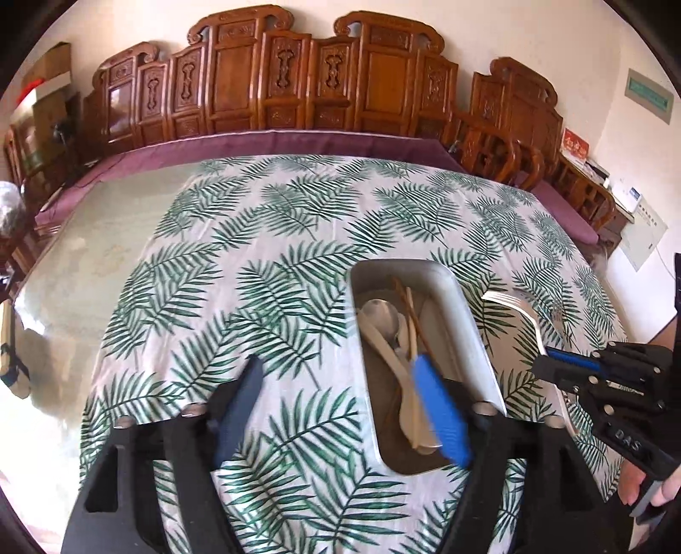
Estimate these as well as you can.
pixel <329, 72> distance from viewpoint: 34 in
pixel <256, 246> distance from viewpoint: 14 in
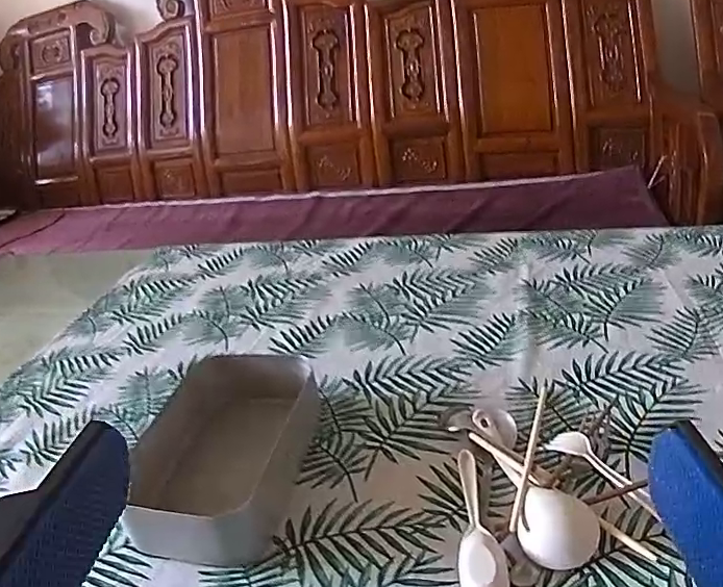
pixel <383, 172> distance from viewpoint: 62 in
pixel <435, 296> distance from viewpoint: 30 in
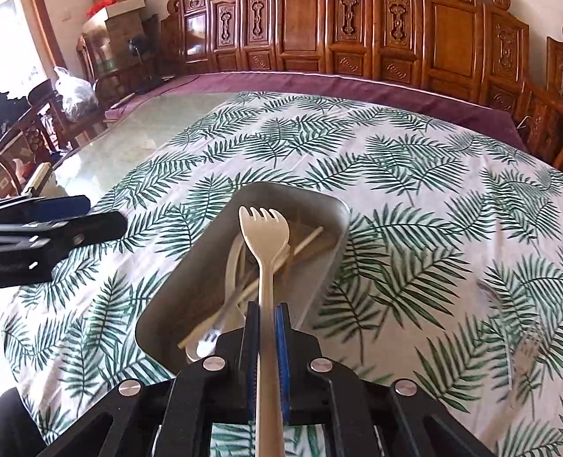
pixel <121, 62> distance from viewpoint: 52 in
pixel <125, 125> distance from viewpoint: 27 in
